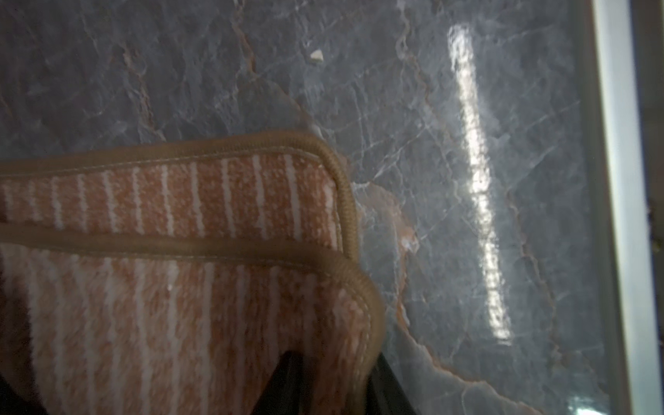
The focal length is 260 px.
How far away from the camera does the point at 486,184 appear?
0.084 meters

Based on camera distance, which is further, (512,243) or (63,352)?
(63,352)

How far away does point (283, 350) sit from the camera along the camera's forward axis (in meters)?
0.089

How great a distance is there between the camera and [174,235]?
0.100 meters

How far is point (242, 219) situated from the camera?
95mm

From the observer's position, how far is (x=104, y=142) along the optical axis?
107mm

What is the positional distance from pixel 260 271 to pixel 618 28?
13.1cm

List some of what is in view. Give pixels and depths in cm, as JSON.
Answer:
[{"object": "dishcloth", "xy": [164, 306], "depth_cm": 10.0}]

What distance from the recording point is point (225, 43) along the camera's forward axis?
0.314ft

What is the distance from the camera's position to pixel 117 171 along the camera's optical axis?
10.4cm

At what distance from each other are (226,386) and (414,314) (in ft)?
0.245

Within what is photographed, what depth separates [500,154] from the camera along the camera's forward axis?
0.083 m

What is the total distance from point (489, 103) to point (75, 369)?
0.185 m

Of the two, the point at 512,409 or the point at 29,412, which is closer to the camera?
the point at 512,409

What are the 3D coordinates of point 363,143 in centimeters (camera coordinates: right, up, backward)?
(1.1, 2.1, -9.0)

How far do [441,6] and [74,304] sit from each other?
17.3 centimetres

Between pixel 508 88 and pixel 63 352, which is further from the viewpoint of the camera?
pixel 63 352

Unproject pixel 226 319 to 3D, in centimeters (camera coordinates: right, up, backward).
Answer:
(-4.0, -4.0, -9.7)
